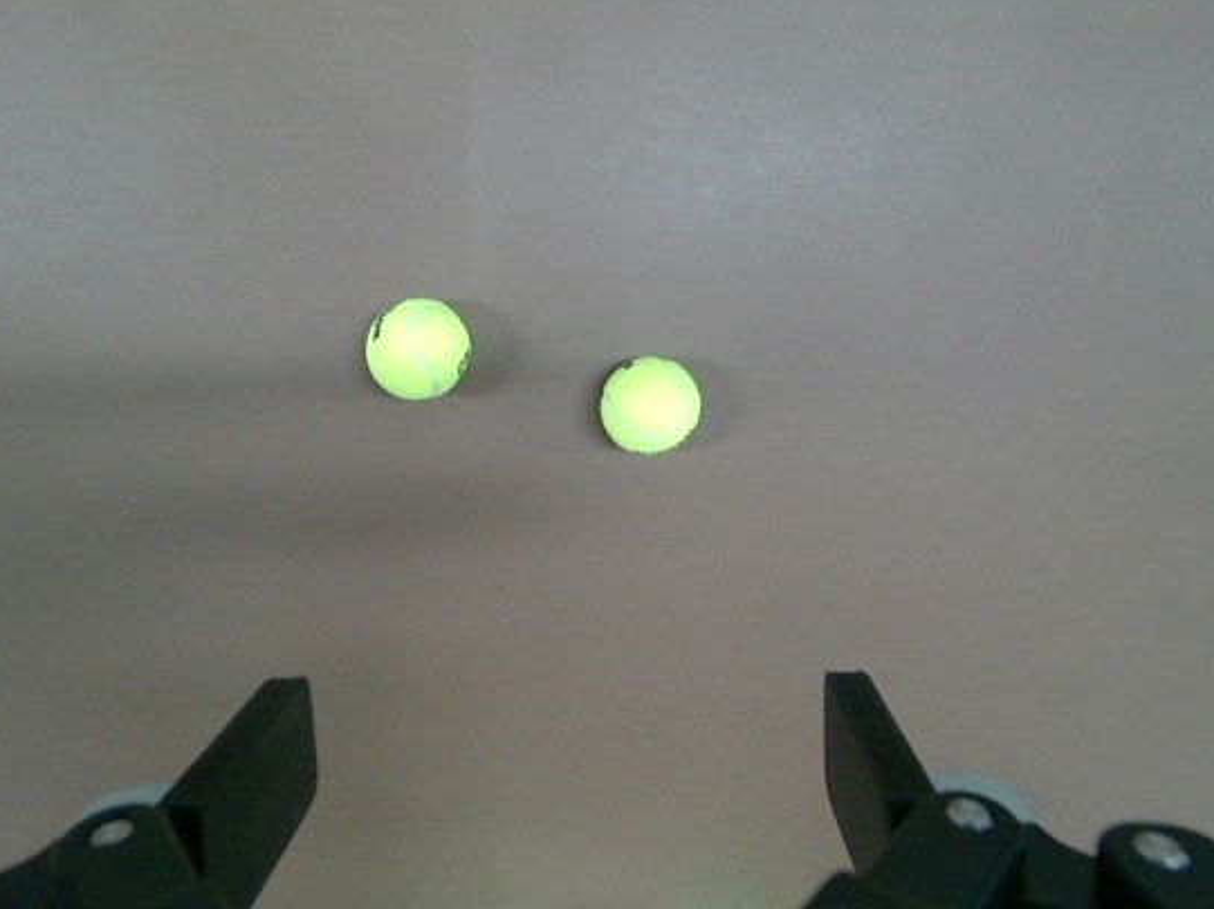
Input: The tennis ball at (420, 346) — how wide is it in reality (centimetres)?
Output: 6.5
